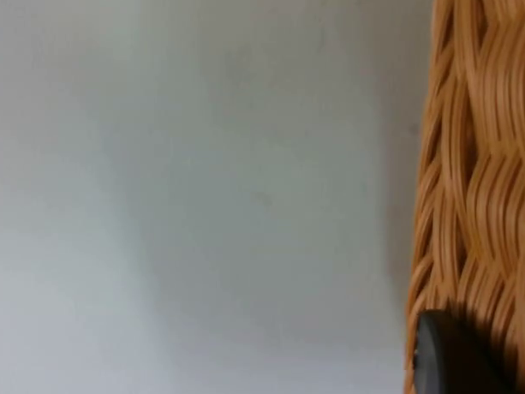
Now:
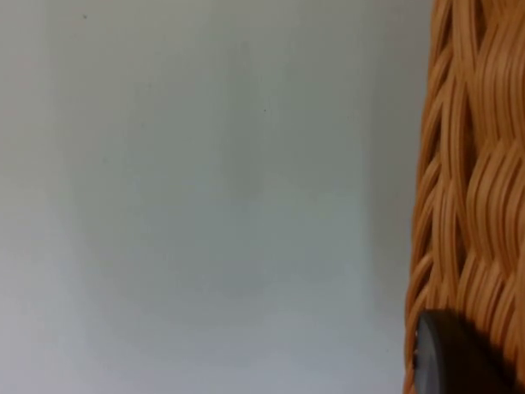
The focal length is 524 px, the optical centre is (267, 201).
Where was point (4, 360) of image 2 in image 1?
out of view
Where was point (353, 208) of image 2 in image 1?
out of view
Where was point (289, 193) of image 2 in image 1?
out of view
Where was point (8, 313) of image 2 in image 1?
out of view
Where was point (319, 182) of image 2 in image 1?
out of view
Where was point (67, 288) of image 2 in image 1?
out of view
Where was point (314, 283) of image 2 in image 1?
out of view
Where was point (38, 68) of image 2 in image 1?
out of view
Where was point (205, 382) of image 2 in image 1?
out of view
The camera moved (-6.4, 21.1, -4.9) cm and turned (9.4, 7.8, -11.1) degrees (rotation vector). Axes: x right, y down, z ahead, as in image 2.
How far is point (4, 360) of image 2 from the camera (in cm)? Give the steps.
Match in image 1: out of view, so can't triangulate
Depth: about 23.0 cm
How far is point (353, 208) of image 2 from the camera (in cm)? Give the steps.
Match in image 1: out of view, so can't triangulate
Depth: about 27.9 cm
